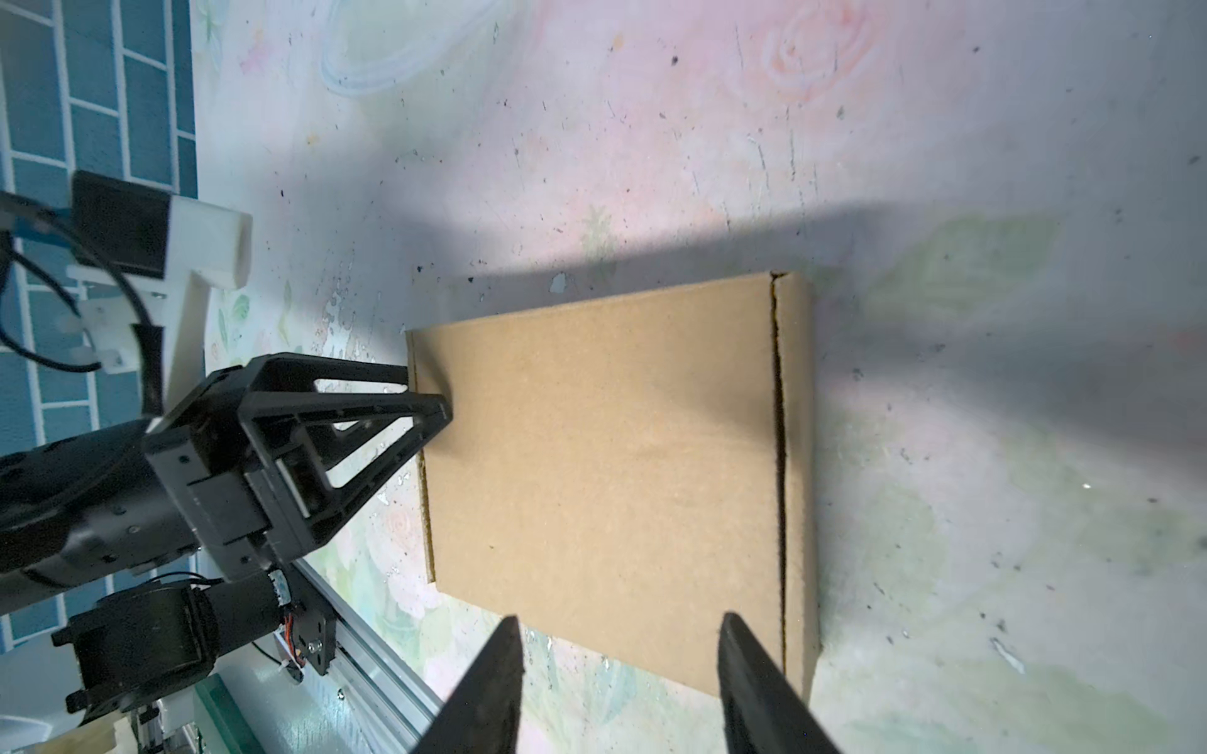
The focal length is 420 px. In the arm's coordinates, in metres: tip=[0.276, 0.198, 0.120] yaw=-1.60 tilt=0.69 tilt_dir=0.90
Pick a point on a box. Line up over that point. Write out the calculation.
Box: at (618, 467)
Where the gripper would land: (709, 540)
Error right in the image ≈ -0.036 m
Error up in the image ≈ 0.020 m
Image right, in the arm's axes = (cos(yaw), sin(yaw)) = (cos(-1.60), sin(-1.60)) = (-0.029, -1.000)
Image up, in the arm's axes = (-sin(yaw), cos(yaw)) = (1.000, -0.029)
Move = error right × image right + error up × image up = -0.036 × (-0.029, -1.000) + 0.020 × (1.000, -0.029) = (0.021, 0.035) m
New position = tip + move = (0.276, 0.198) + (0.021, 0.035) = (0.297, 0.233) m
Length of the move = √(0.021² + 0.035²) = 0.041 m
Lined up before moving (within 0.02 m)? 0.041 ≥ 0.02, so no
